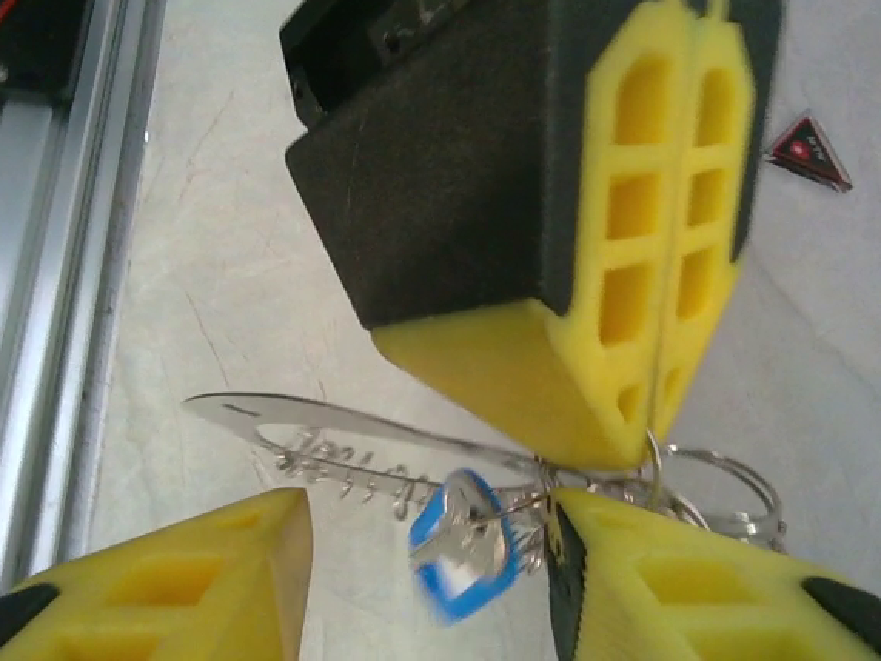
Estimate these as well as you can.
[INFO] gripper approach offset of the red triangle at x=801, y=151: 36.0 cm
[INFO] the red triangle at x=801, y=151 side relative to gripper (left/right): Right
